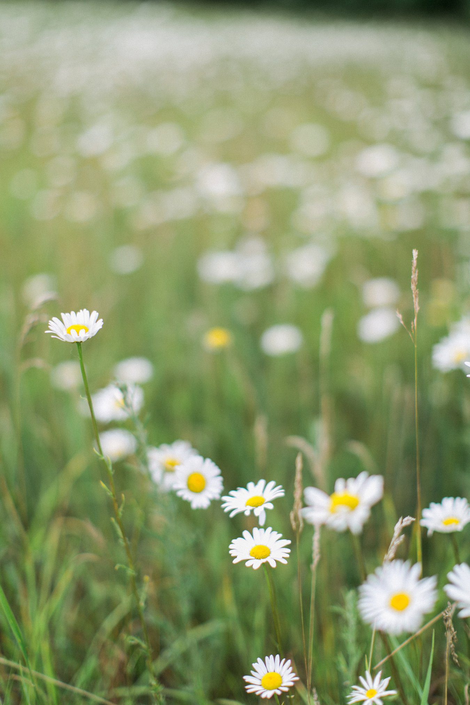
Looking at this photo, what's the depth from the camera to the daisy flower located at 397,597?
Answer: 0.445 m
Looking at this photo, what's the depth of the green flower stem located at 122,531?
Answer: 0.533 m
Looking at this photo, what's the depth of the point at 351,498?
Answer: 0.543 m
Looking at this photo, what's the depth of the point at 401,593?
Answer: 0.444 m
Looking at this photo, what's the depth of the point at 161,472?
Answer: 0.670 m
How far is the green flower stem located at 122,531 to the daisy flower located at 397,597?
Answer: 0.199 m
